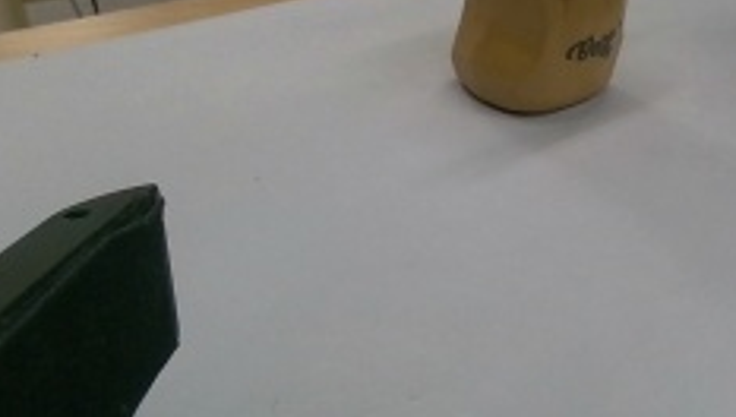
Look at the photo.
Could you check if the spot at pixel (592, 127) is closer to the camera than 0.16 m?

Nope.

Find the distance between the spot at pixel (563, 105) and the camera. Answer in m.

Approximately 0.322 m.

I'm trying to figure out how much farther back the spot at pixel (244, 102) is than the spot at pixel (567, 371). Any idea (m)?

The spot at pixel (244, 102) is 0.140 m farther back.

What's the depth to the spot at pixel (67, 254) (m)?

Roughly 0.077 m from the viewpoint.

